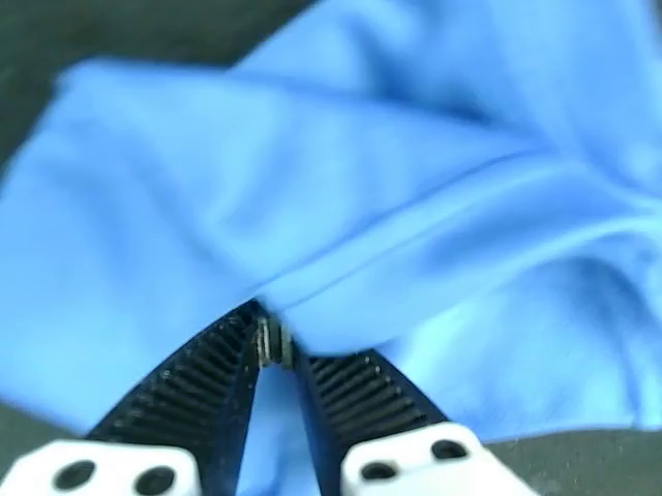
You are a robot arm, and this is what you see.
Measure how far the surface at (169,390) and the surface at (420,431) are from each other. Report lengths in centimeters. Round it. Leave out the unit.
5

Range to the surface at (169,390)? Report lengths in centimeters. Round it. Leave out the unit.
9

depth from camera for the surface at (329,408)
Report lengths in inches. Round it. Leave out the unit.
4

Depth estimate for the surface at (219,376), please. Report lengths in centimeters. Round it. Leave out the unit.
10

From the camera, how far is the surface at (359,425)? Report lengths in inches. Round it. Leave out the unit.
3

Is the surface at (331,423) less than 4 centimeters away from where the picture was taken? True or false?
False

